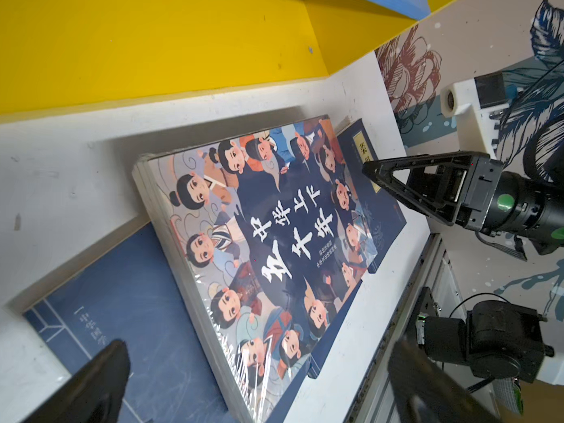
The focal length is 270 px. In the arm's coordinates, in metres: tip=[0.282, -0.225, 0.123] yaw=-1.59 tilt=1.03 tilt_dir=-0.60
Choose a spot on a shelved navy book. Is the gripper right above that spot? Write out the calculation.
Shelved navy book: at (120, 300)
Going straight down, the gripper lands at: (137, 330)
Offset right in the image ≈ -0.012 m
Offset up in the image ≈ 0.017 m
Image right, in the arm's axes = (cos(yaw), sin(yaw)) = (cos(-1.59), sin(-1.59)) = (-0.019, -1.000)
Image up, in the arm's axes = (-sin(yaw), cos(yaw)) = (1.000, -0.019)
Move = offset right * image right + offset up * image up = -0.012 * (-0.019, -1.000) + 0.017 * (1.000, -0.019) = (0.017, 0.012) m
Target = tip + move = (0.282, -0.225) + (0.017, 0.012) = (0.299, -0.213) m
Distance to move = sqrt(0.017^2 + 0.012^2) = 0.021 m
Lined up (within 0.02 m)? 0.021 >= 0.02, so no
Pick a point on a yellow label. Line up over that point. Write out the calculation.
Yellow label: at (363, 148)
Going straight down, the gripper lands at: (137, 330)
Offset right in the image ≈ 0.309 m
Offset up in the image ≈ 0.221 m
Image right, in the arm's axes = (cos(yaw), sin(yaw)) = (cos(-1.59), sin(-1.59)) = (-0.019, -1.000)
Image up, in the arm's axes = (-sin(yaw), cos(yaw)) = (1.000, -0.019)
Move = offset right * image right + offset up * image up = 0.309 * (-0.019, -1.000) + 0.221 * (1.000, -0.019) = (0.215, -0.313) m
Target = tip + move = (0.282, -0.225) + (0.215, -0.313) = (0.497, -0.538) m
Distance to move = sqrt(0.215^2 + (-0.313)^2) = 0.380 m
Already lined up (within 0.02 m)? 0.380 >= 0.02, so no
